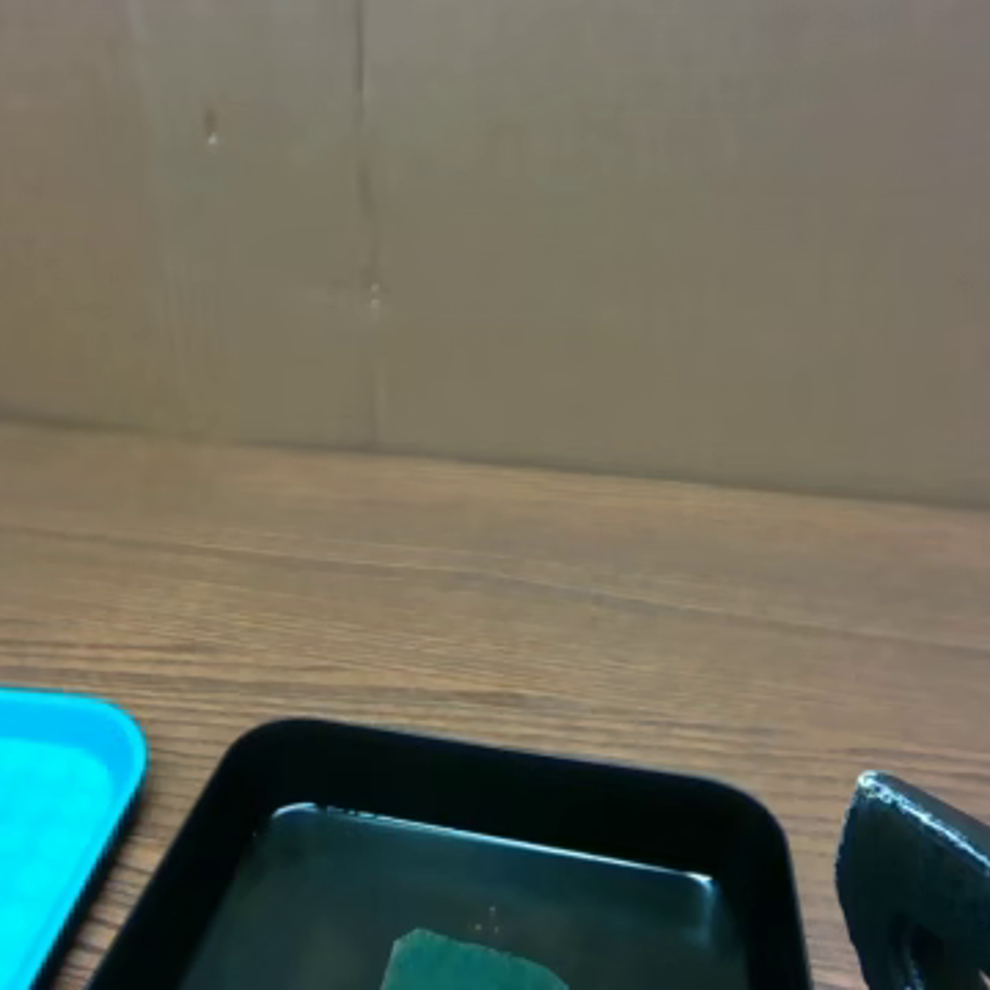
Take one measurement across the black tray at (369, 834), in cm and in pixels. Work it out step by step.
Real span ≈ 19.3 cm
Edge pixels: (169, 855), (787, 855)
Span in the image = 787 − 169 = 618 px
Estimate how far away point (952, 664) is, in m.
0.431
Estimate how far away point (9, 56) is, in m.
0.598
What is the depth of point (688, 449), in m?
0.617
